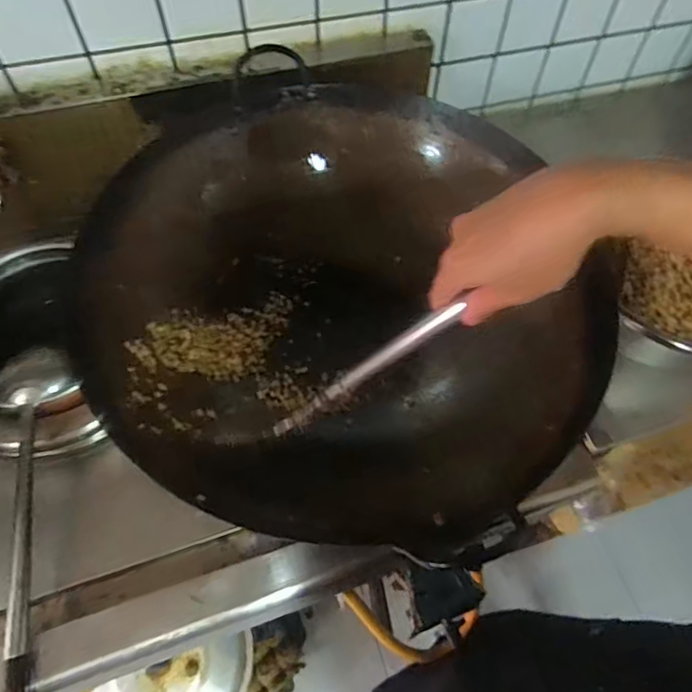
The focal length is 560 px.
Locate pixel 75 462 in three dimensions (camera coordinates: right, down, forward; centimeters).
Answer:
(-36.2, 15.5, 78.3)

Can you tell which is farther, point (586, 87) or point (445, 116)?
point (586, 87)

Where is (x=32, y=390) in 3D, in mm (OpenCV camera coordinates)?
(-375, 52, 698)

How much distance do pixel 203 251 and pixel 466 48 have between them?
1.684ft

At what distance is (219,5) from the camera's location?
27.21 inches

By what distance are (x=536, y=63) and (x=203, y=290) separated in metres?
0.665

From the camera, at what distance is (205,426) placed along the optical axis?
23.91 inches

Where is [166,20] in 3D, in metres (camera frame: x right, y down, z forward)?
(-0.223, -0.406, 0.693)

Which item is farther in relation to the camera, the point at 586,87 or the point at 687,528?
the point at 687,528

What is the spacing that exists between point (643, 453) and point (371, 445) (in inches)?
36.55

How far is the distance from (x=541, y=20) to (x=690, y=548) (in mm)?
1201

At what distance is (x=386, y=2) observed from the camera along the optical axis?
2.444 feet

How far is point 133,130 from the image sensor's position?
73.9 cm

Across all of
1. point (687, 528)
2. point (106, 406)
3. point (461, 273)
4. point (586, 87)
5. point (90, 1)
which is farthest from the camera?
point (687, 528)

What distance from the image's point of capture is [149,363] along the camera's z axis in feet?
2.057

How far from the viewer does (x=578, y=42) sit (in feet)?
2.921

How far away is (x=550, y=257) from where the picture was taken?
28.9cm

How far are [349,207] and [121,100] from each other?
32.0cm

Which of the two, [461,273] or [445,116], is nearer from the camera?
[461,273]

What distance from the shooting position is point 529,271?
0.991ft

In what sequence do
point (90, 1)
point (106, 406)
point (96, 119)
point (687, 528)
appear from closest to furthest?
point (106, 406)
point (90, 1)
point (96, 119)
point (687, 528)

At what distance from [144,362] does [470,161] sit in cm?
47.7

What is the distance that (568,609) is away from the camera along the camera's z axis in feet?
4.444
